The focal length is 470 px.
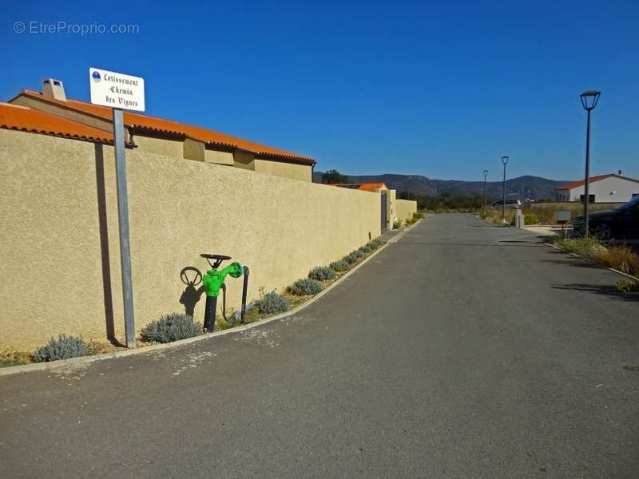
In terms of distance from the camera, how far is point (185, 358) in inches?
201

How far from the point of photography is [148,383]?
4359 millimetres

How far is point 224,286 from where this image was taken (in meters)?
6.93

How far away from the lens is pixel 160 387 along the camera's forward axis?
428cm

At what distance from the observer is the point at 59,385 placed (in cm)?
417

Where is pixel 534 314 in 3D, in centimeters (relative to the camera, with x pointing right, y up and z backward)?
(342, -119, -740)

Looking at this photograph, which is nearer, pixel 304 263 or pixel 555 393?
pixel 555 393

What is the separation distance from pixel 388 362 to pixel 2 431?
3.53 m

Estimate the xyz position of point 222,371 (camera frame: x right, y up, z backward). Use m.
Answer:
(-0.99, -1.35, -4.75)

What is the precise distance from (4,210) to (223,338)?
2.79 metres

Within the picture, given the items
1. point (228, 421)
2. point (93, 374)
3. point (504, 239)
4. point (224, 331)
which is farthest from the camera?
point (504, 239)

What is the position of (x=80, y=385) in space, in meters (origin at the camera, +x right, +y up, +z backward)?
(-2.17, -1.32, -4.23)

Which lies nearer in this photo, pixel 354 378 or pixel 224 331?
pixel 354 378

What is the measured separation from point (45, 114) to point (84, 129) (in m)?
2.37

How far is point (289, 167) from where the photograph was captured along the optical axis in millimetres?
24203

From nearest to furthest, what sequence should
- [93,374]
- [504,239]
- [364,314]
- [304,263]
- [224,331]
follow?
[93,374] → [224,331] → [364,314] → [304,263] → [504,239]

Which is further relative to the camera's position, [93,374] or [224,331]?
[224,331]

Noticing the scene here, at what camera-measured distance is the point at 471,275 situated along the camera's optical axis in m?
11.6

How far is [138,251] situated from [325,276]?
6118mm

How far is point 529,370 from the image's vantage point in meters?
4.87

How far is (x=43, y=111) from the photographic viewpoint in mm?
14414

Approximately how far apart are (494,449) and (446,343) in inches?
101

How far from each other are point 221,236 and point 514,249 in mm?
14043
